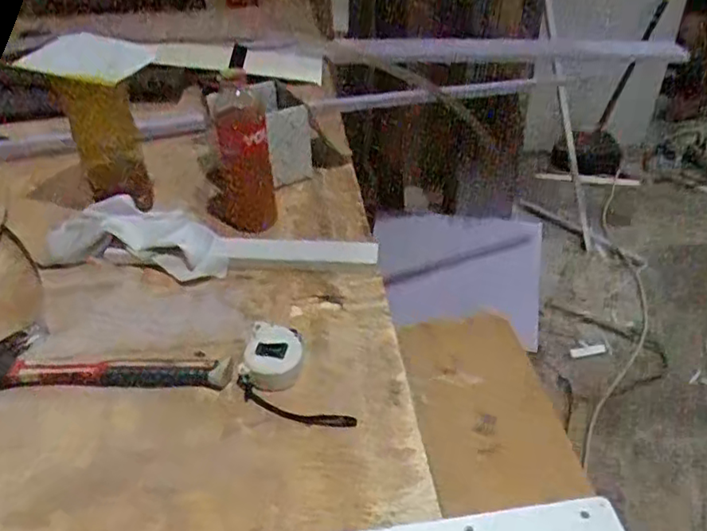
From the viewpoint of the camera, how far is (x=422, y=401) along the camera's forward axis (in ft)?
2.153

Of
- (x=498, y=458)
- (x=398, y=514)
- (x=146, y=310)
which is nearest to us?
(x=398, y=514)

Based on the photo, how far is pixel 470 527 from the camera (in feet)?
1.701

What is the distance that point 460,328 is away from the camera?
708mm

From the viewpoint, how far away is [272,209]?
97.6 centimetres

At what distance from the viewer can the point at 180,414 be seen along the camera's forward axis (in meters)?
0.639

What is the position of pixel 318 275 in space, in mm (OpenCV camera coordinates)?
(-45, 13, 808)

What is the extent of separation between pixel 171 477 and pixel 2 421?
20.5cm

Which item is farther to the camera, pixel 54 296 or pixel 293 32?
pixel 293 32

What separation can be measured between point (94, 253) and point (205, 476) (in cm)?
39.3

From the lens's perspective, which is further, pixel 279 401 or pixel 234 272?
pixel 234 272

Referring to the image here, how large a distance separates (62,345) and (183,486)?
0.841 ft

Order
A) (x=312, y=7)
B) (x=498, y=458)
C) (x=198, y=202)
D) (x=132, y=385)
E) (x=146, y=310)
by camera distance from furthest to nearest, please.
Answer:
(x=312, y=7)
(x=198, y=202)
(x=146, y=310)
(x=132, y=385)
(x=498, y=458)

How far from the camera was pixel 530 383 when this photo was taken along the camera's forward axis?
25.09 inches

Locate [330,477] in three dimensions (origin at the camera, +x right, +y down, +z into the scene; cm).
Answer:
(-2.1, 19.3, 57.7)

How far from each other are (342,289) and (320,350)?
0.393 ft

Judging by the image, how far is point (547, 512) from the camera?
1.731 feet

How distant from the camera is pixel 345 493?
566 mm

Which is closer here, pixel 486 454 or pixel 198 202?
pixel 486 454

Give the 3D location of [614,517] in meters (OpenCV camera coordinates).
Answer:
(0.215, 0.207, 0.522)

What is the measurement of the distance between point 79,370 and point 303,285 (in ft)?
0.905

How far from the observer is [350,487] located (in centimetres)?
57.2

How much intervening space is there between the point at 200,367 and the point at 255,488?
15.5cm
